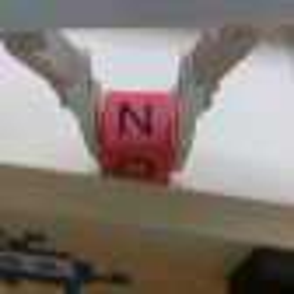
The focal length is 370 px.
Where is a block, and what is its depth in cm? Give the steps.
Location: (134, 127)
Endpoints: (103, 138), (169, 138)
Size in pixels = 169 − 103 = 66 px
Physical size ≈ 3.3 cm
Depth = focal length × physical size / size in pixels = 370 × 3.3 / 66 = 18.5 cm
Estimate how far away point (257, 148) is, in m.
0.222
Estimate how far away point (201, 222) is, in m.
0.119
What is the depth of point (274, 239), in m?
0.118
